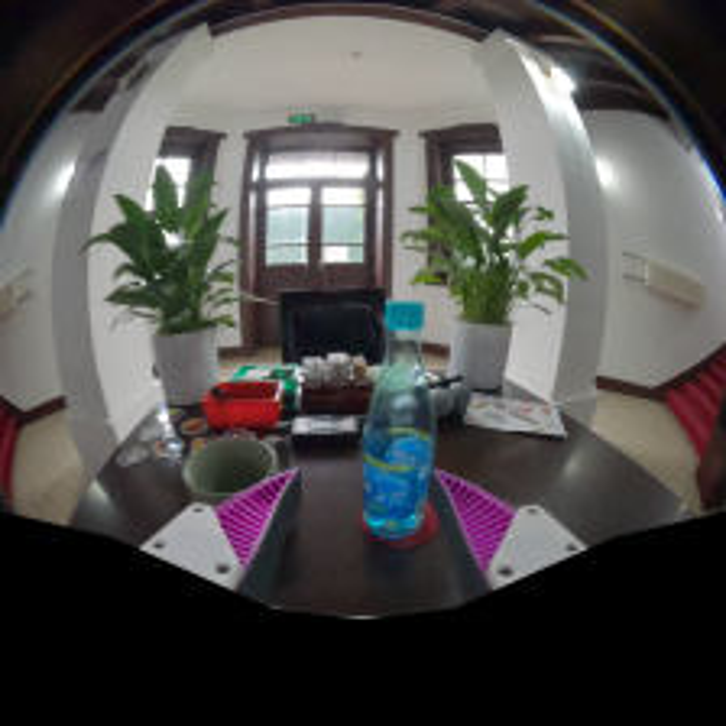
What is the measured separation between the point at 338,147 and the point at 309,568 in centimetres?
442.7

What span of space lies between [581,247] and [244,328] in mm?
3583

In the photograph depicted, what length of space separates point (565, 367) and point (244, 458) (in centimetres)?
117.2

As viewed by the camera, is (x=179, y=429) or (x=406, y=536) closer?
(x=406, y=536)

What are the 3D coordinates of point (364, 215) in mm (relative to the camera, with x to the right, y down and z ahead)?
(-5, -2005, 3532)

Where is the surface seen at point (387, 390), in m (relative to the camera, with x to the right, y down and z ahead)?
(0.014, 0.019, 0.181)

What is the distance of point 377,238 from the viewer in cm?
348.4

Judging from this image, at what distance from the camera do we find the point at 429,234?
629 millimetres

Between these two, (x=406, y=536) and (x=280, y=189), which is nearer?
(x=406, y=536)

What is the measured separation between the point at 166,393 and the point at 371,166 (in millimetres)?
4017

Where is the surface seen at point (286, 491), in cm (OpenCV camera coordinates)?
(-3.5, 5.8, 11.4)

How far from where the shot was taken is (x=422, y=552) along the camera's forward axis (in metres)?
0.201

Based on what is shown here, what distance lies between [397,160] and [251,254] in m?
2.324

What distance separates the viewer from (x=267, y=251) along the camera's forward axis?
3528 mm

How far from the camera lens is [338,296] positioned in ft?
3.571

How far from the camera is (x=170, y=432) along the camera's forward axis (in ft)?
1.218

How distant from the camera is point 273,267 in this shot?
3605 millimetres

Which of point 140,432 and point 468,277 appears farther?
point 468,277

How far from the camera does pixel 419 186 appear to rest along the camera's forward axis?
3165 mm

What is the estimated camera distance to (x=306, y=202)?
11.130 ft

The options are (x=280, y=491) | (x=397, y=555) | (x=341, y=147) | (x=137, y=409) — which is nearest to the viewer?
(x=280, y=491)

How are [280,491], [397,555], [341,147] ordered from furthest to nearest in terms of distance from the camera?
[341,147], [397,555], [280,491]

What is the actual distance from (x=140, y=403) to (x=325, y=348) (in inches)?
29.79
